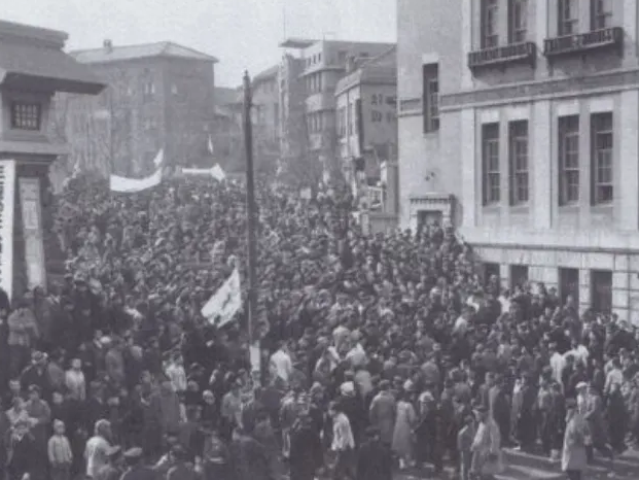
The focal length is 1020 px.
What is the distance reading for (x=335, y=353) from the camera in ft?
59.3

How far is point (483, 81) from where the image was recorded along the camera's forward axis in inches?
1075

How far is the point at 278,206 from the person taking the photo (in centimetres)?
3265

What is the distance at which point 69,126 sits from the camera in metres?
31.4

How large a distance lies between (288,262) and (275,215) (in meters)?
6.69

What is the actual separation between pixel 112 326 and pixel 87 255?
685cm

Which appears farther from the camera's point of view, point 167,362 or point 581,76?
point 581,76

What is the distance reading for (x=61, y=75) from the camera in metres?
17.3

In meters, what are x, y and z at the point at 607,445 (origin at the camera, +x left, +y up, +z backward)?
(-4.90, -3.49, -17.35)

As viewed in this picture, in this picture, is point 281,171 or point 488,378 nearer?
point 488,378

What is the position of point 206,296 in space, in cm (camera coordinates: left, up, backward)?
(223, -111, -2024)

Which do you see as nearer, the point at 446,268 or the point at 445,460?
the point at 445,460

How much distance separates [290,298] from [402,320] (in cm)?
241

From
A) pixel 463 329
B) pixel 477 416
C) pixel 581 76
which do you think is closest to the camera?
pixel 477 416

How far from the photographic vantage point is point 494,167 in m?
27.5

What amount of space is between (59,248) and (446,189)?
13.0m

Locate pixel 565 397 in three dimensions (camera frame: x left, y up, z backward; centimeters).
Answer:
(-435, -277, -1804)

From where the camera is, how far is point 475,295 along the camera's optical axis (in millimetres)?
22618

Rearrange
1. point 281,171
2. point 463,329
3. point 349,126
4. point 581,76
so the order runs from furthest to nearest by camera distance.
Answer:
point 349,126 > point 281,171 > point 581,76 > point 463,329

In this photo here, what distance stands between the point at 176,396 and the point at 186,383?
0.83 m

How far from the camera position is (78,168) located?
1294 inches

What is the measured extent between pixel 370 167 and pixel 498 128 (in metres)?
19.6

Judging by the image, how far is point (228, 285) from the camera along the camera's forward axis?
56.9 feet
